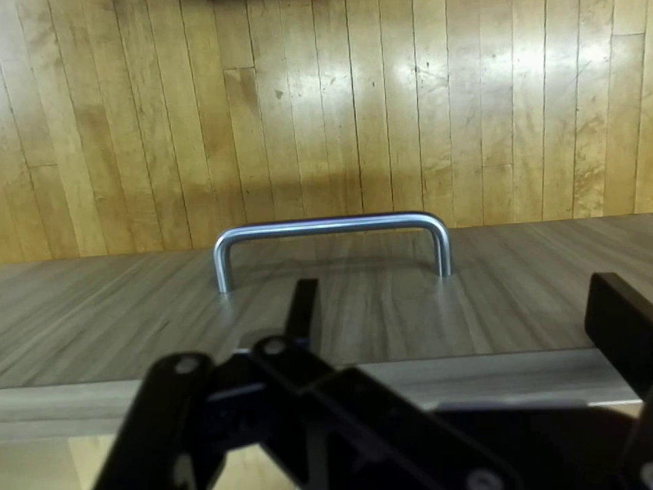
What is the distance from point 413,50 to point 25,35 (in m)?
0.731

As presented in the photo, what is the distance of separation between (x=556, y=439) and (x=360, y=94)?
90.4 centimetres

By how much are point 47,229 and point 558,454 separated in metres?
1.175

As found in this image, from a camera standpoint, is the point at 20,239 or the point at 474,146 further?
the point at 20,239

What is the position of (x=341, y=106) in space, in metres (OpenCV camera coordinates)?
(0.030, -0.262, 0.942)

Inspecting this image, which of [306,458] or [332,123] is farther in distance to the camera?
[332,123]

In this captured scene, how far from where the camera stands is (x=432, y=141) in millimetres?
913

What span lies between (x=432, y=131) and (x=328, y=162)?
20.6 cm

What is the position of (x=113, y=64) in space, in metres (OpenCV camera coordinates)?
(-0.403, -0.344, 0.980)

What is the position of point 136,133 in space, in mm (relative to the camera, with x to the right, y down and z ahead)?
(-371, -220, 1010)

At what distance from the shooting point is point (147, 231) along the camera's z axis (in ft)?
3.474

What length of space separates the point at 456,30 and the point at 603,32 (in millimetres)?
251

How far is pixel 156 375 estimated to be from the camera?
10.9cm

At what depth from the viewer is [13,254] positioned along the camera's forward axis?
1100 millimetres

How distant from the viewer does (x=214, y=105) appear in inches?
38.44

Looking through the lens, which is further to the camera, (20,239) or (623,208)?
(20,239)

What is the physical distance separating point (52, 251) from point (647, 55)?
120.7 cm

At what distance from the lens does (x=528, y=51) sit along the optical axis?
2.790ft

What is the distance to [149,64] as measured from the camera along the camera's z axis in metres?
0.971

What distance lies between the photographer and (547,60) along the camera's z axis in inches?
33.48

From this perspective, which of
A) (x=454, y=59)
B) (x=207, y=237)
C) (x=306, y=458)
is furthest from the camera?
(x=207, y=237)

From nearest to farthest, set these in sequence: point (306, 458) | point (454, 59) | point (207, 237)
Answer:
point (306, 458)
point (454, 59)
point (207, 237)

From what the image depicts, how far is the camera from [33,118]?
1.027 metres
